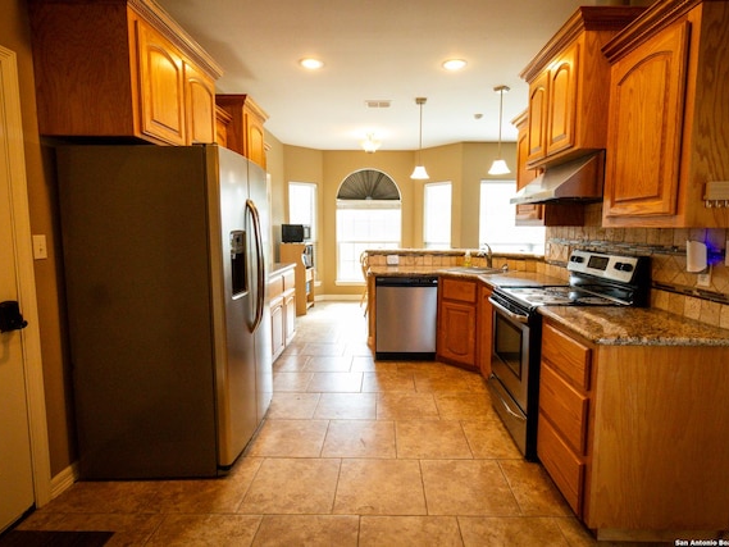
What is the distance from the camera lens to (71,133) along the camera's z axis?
1.98 metres

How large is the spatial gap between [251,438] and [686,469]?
224 centimetres

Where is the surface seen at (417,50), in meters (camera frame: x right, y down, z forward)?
(0.41, -1.72, 3.10)

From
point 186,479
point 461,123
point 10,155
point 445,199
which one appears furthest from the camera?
point 445,199

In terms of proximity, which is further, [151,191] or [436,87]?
[436,87]

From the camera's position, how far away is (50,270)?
6.71 ft

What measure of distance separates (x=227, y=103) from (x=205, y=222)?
2.03 meters

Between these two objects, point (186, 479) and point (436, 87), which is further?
point (436, 87)

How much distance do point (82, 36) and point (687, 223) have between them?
2796 mm

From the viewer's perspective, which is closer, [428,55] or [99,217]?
[99,217]

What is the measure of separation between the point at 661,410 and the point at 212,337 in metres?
2.07

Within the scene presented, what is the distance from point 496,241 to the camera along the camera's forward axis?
257 inches

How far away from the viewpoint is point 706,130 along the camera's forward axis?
4.98 feet

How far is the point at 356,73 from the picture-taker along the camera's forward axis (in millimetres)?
3586

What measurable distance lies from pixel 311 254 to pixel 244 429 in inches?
185

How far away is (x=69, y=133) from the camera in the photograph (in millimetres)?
1986

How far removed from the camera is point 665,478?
1.63m

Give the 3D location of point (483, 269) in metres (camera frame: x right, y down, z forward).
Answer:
(1.17, -0.04, 3.92)

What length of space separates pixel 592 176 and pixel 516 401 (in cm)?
141

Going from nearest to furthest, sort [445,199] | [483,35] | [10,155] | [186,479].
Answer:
[10,155] < [186,479] < [483,35] < [445,199]

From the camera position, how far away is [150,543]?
5.74ft

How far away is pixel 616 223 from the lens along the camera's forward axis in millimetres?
2054

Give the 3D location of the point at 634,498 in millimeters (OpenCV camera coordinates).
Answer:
(1128, 940, 1652)
